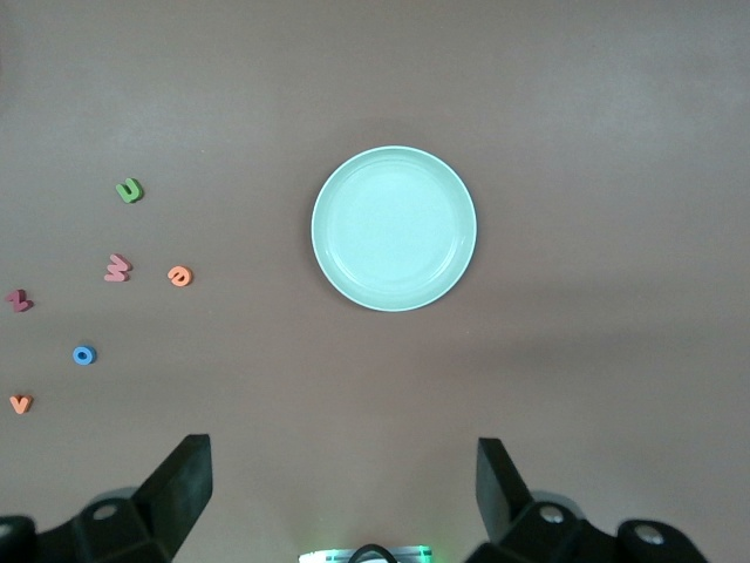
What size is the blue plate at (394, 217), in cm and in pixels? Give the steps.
Actual span ≈ 19.7 cm
Opposite edges: (394, 147), (394, 311)
Span in pixels = 311 − 147 = 164 px
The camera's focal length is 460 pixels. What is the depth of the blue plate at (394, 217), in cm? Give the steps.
Distance from the camera = focal length × actual span ÷ span in pixels = 460 × 19.7 ÷ 164 = 55.3 cm
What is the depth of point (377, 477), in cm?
64.1
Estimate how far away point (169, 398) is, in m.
0.611
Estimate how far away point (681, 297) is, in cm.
59.1
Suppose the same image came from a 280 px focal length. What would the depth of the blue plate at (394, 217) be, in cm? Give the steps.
Distance from the camera = focal length × actual span ÷ span in pixels = 280 × 19.7 ÷ 164 = 33.6 cm
